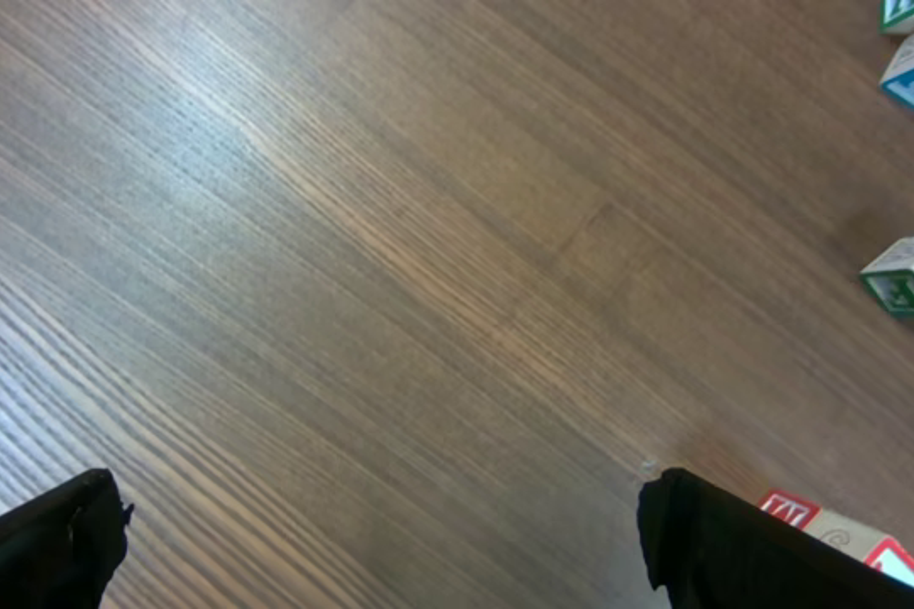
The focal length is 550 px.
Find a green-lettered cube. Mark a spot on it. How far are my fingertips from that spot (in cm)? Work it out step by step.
Where the fingertips would meet: pixel (387, 499), depth ≈ 9.5 cm
Green-lettered cube: pixel (894, 276), depth ≈ 27.6 cm
Ahead = object depth − fingertip depth = 27.6 − 9.5 = 18.1 cm
Right of the fingertips ≈ 25.5 cm
Down from the fingertips ≈ -4.8 cm
Distance = √(ahead² + right² + down²) = √(18.1² + 25.5² + (-4.8)²) = 31.6 cm
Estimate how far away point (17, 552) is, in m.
0.071
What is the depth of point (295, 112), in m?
0.276
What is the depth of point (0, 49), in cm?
26.6
